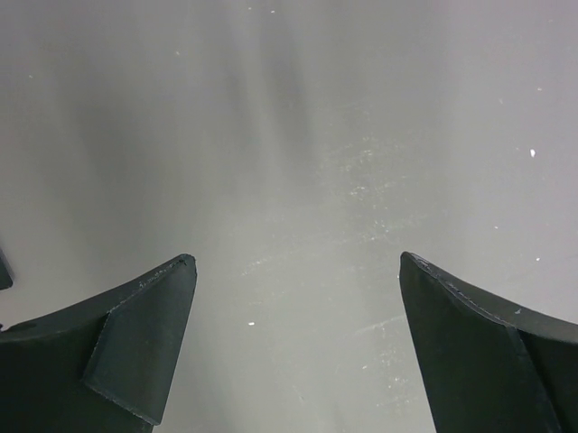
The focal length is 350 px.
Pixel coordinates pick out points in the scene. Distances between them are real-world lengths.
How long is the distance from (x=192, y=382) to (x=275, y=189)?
172mm

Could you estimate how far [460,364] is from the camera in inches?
3.66

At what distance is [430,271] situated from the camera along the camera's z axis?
0.382ft

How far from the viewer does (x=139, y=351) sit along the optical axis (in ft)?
0.321

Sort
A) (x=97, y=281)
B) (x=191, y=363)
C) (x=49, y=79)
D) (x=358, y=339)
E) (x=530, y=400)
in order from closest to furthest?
1. (x=530, y=400)
2. (x=49, y=79)
3. (x=97, y=281)
4. (x=191, y=363)
5. (x=358, y=339)

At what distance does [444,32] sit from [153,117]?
0.693 ft

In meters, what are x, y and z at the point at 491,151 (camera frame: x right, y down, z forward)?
(0.163, -0.054, 0.288)

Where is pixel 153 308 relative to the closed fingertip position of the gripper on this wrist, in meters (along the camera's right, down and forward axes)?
(-0.044, 0.008, -0.043)

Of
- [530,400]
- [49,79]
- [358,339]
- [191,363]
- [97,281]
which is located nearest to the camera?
[530,400]

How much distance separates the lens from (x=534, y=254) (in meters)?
0.332

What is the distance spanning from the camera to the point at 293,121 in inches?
9.60

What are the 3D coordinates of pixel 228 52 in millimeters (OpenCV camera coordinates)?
(-41, -104, 222)

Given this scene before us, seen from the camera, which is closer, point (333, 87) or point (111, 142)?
point (111, 142)

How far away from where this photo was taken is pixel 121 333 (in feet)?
0.289

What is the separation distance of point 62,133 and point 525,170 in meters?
0.352

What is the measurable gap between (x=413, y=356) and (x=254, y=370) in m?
0.152

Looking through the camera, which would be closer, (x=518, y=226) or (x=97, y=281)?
(x=97, y=281)

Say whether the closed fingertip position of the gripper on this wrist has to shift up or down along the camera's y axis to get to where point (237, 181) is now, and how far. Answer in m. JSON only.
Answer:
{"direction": "up", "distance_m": 0.044}

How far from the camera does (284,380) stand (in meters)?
0.306

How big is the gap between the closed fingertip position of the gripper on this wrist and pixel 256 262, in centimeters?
12.4

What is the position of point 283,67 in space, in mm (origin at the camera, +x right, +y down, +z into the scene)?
(-7, -99, 232)

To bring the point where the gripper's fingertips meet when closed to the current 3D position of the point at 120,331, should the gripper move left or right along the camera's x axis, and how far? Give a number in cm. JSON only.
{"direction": "left", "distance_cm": 4.4}

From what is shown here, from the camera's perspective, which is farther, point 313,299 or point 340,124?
point 313,299

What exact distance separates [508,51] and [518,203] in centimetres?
12.7

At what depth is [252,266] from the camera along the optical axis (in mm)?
268

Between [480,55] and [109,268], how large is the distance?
0.311m

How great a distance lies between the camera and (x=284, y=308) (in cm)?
28.5
